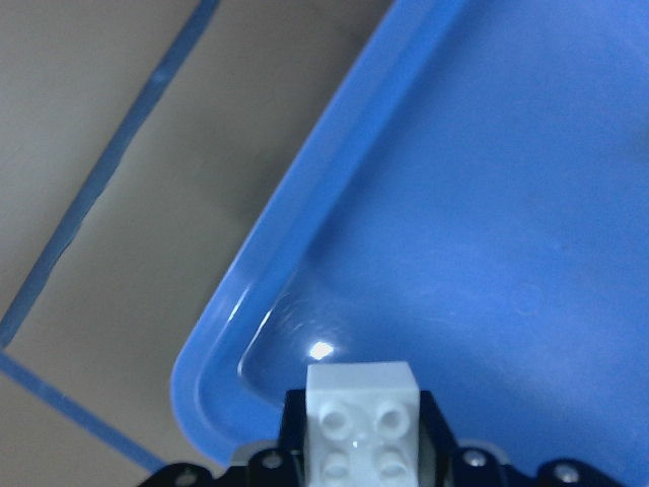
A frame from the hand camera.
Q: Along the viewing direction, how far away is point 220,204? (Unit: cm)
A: 24.1 cm
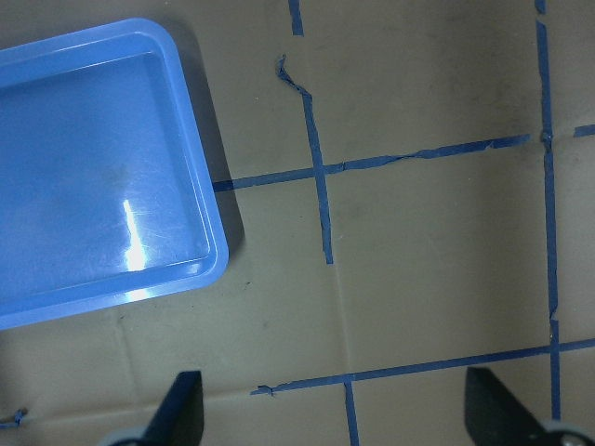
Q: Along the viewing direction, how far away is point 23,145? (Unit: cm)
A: 44.5 cm
